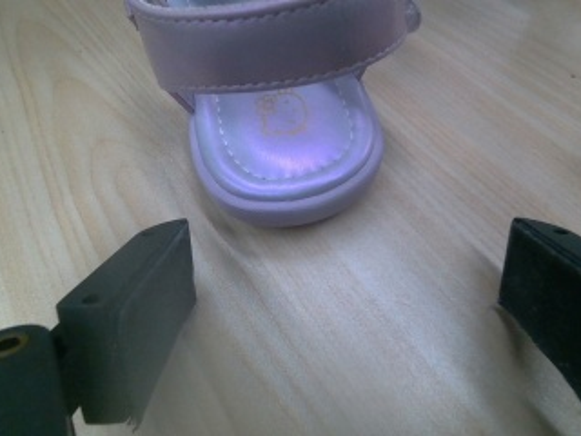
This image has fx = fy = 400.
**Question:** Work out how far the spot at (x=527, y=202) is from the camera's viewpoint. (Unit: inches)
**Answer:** about 4.4in

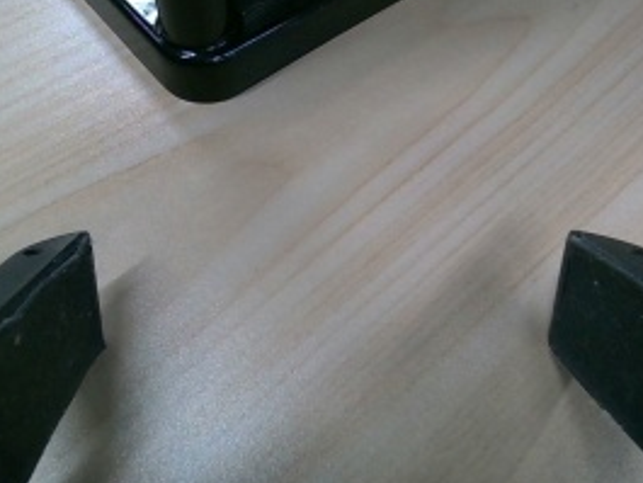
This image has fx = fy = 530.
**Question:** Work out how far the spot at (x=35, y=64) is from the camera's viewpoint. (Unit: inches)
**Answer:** about 4.9in

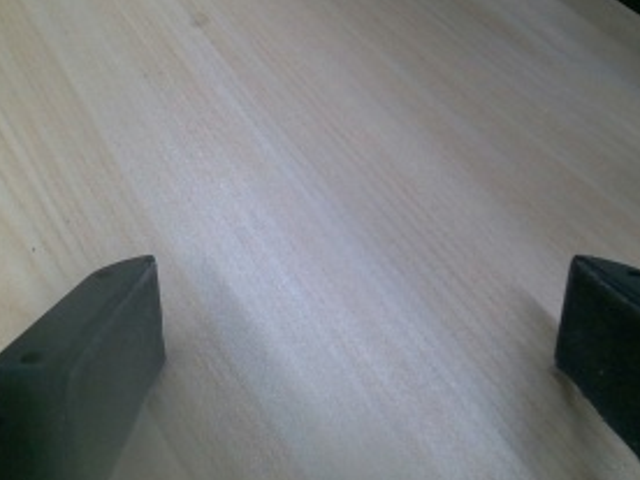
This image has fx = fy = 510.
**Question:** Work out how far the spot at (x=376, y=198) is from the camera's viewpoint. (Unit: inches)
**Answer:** about 4.8in

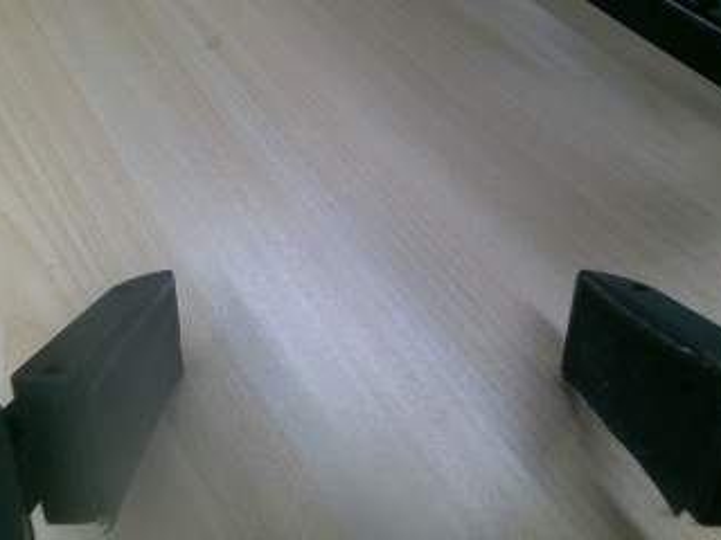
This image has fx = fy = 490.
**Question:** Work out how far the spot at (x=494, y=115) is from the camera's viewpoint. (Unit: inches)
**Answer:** about 5.5in

